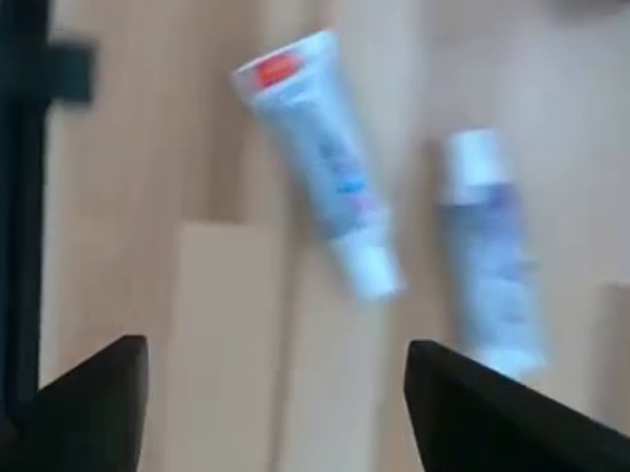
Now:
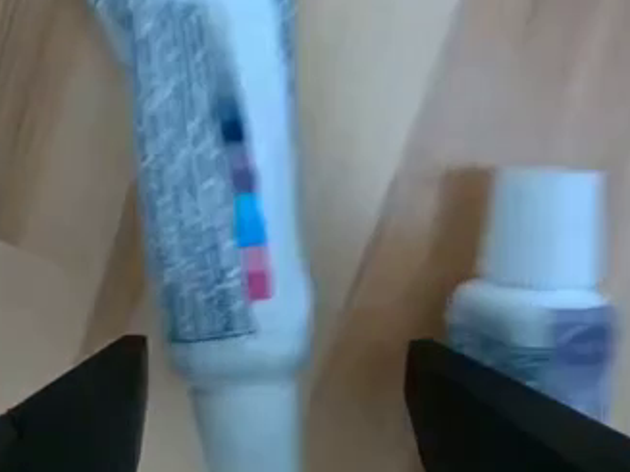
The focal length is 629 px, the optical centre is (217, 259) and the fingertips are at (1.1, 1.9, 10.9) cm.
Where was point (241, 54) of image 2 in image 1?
[328, 124]
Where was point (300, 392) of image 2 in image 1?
[392, 246]
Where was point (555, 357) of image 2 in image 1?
[485, 204]
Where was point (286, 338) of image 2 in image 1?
[379, 225]
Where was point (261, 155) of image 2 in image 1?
[345, 158]
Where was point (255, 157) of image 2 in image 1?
[342, 159]
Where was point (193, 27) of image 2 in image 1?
[307, 118]
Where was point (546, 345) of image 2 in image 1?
[481, 200]
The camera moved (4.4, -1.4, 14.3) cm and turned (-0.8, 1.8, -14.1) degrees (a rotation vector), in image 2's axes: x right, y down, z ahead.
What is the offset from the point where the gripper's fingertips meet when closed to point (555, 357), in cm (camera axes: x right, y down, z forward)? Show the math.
In image 1: (485, 204)
Lens distortion: small
Corrected for the turn = (485, 204) rotated by (0.8, -1.8, 14.1) degrees = (469, 260)
Disparity in y = 260 − 357 = -97 px
Pixels from centre = 260 − 259 = 1 px
Depth = (focal length × move down − pixels from centre × move ahead) ÷ disparity = (629 × (-1.4) − 1 × 14.3) ÷ (-97) = (-880.6 − 14.3) ÷ (-97) = -894.9 ÷ (-97) = 9.2 cm
Right of the camera = (x − centre x) × depth ÷ focal length = (555 − 217) × 9.2 ÷ 629 = 4.9 cm
Down from the camera = (y − centre y) × depth ÷ focal length = (357 − 259) × 9.2 ÷ 629 = 1.4 cm
From the fingertips = (right, down, depth) − fingertips = (4.9, 1.4, 9.2) − (1.1, 1.9, 10.9) = (3.8, -0.5, -1.7) cm
If I closed now, would that point be between the fingertips? maybe
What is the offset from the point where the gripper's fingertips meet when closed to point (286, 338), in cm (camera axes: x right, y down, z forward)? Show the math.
In image 1: (379, 225)
Lens distortion: small
Corrected for the turn = (379, 225) rotated by (0.8, -1.8, 14.1) degrees = (363, 254)
Disparity in y = 254 − 338 = -84 px
Pixels from centre = 254 − 259 = -5 px
Depth = (focal length × move down − pixels from centre × move ahead) ÷ disparity = (629 × (-1.4) − (-5) × 14.3) ÷ (-84) = (-880.6 − (-71.5)) ÷ (-84) = -809.1 ÷ (-84) = 9.6 cm
Right of the camera = (x − centre x) × depth ÷ focal length = (286 − 217) × 9.6 ÷ 629 = 1.1 cm
Down from the camera = (y − centre y) × depth ÷ focal length = (338 − 259) × 9.6 ÷ 629 = 1.2 cm
From the fingertips = (right, down, depth) − fingertips = (1.1, 1.2, 9.6) − (1.1, 1.9, 10.9) = (0.0, -0.7, -1.3) cm
If I closed now, would that point be between the fingertips? maybe
